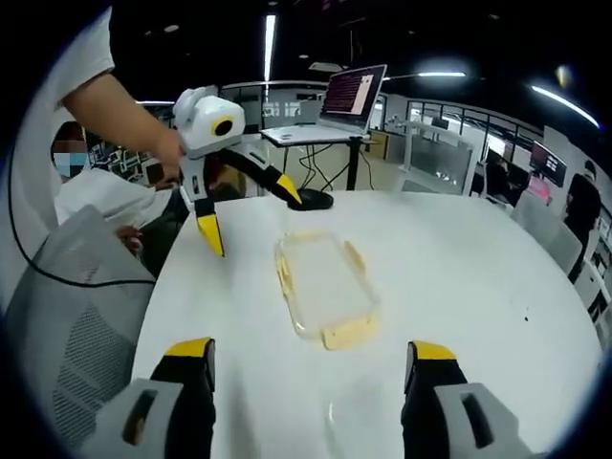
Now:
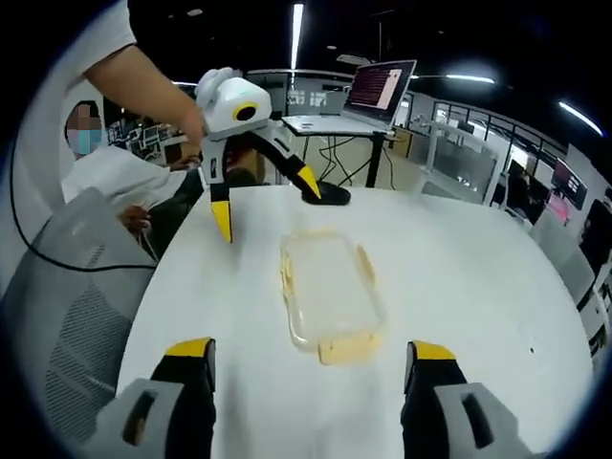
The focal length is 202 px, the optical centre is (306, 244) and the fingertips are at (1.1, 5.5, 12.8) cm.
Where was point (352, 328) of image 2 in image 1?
[350, 315]
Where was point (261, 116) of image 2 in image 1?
[236, 131]
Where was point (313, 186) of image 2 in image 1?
[294, 194]
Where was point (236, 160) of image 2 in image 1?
[215, 178]
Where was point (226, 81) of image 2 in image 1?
[202, 99]
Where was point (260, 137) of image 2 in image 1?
[236, 152]
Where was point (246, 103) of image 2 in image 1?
[223, 118]
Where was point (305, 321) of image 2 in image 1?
[306, 313]
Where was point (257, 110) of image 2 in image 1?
[234, 125]
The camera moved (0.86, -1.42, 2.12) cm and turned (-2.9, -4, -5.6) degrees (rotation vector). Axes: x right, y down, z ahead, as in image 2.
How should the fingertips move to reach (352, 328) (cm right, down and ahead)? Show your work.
In image 1: (350, 315)
Lens distortion: too large to triangulate
Depth ≈ 19.7 cm
Right of the camera ≈ 4.8 cm
Down from the camera ≈ 9.0 cm
Offset = (right, down, depth) − fingertips = (4.8, 9.0, 19.7) − (1.1, 5.5, 12.8) = (3.7, 3.5, 6.9) cm
Would the fingertips close on that exact spot? no
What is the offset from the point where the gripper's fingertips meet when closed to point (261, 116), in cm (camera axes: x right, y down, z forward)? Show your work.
In image 1: (236, 131)
Lens distortion: too large to triangulate
Depth ≈ 18.9 cm
Right of the camera ≈ -5.1 cm
Down from the camera ≈ -14.4 cm
Offset = (right, down, depth) − fingertips = (-5.1, -14.4, 18.9) − (1.1, 5.5, 12.8) = (-6.2, -19.9, 6.1) cm
Would the fingertips close on that exact spot? no
